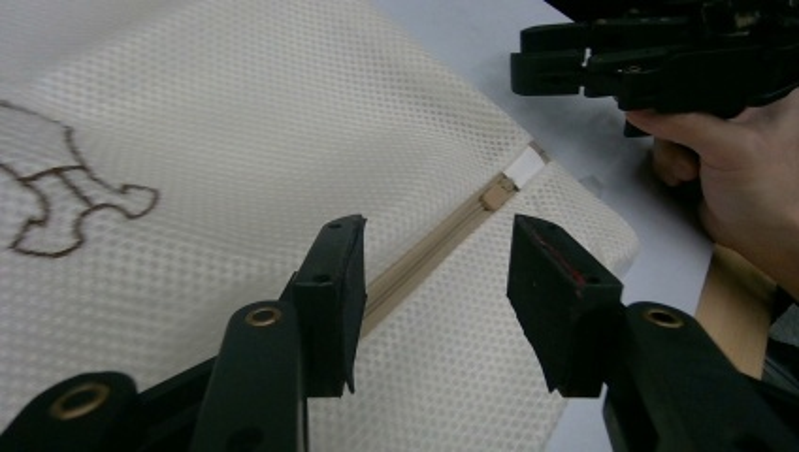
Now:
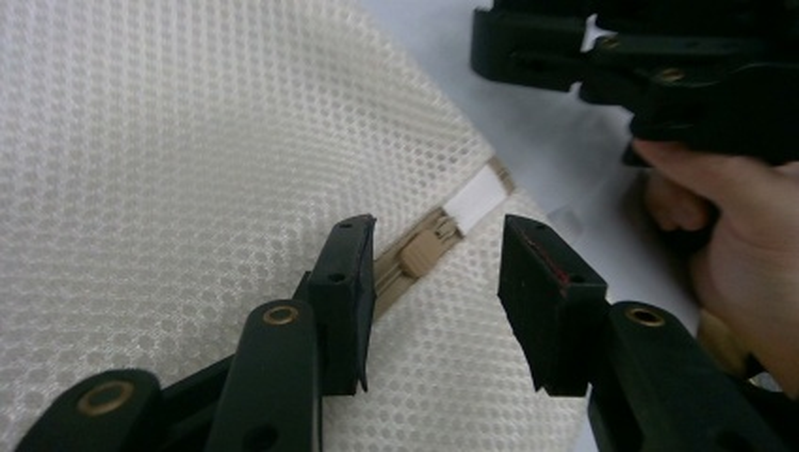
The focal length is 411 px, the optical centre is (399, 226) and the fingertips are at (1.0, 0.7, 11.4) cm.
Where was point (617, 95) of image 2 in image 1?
[606, 88]
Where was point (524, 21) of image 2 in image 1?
[542, 55]
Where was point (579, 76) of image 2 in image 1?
[581, 81]
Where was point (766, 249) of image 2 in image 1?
[732, 170]
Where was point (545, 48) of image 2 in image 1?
[558, 68]
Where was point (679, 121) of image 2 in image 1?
[646, 95]
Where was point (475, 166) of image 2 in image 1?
[521, 147]
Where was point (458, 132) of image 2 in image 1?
[508, 127]
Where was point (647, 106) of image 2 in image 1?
[624, 90]
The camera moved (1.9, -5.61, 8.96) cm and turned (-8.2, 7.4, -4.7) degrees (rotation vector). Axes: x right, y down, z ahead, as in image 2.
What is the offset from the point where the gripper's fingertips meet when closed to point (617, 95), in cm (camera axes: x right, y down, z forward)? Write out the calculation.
Same point in image 1: (606, 88)
Lens distortion: small
Without the rotation = (606, 88) rotated by (8.2, -7.4, 4.7) degrees = (565, 45)
Parallax in x = 565 − 617 = -52 px
Pixels from centre = 565 − 399 = 166 px
Depth = (focal length × move right − pixels from centre × move ahead) ÷ parallax = (411 × 1.9 − 166 × 8.96) ÷ (-52) = (780.9 − 1487.36) ÷ (-52) = -706.46 ÷ (-52) = 13.6 cm
Right of the camera = (x − centre x) × depth ÷ focal length = (617 − 399) × 13.6 ÷ 411 = 7.2 cm
Down from the camera = (y − centre y) × depth ÷ focal length = (95 − 226) × 13.6 ÷ 411 = -4.3 cm
Offset = (right, down, depth) − fingertips = (7.2, -4.3, 13.6) − (1.0, 0.7, 11.4) = (6.2, -5.0, 2.2) cm
Between the fingers? no
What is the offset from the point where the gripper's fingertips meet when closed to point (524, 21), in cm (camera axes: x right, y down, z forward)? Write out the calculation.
Same point in image 1: (542, 55)
Lens distortion: small
Without the rotation = (542, 55) rotated by (8.2, -7.4, 4.7) degrees = (509, 1)
Parallax in y = 1 − 21 = -20 px
Pixels from centre = 1 − 226 = -225 px
Depth = (focal length × move down − pixels from centre × move ahead) ÷ parallax = (411 × (-5.61) − (-225) × 8.96) ÷ (-20) = (-2305.71 − (-2016)) ÷ (-20) = -289.71 ÷ (-20) = 14.5 cm
Right of the camera = (x − centre x) × depth ÷ focal length = (524 − 399) × 14.5 ÷ 411 = 4.4 cm
Down from the camera = (y − centre y) × depth ÷ focal length = (21 − 226) × 14.5 ÷ 411 = -7.2 cm
Offset = (right, down, depth) − fingertips = (4.4, -7.2, 14.5) − (1.0, 0.7, 11.4) = (3.4, -7.9, 3.1) cm
Between the fingers? no
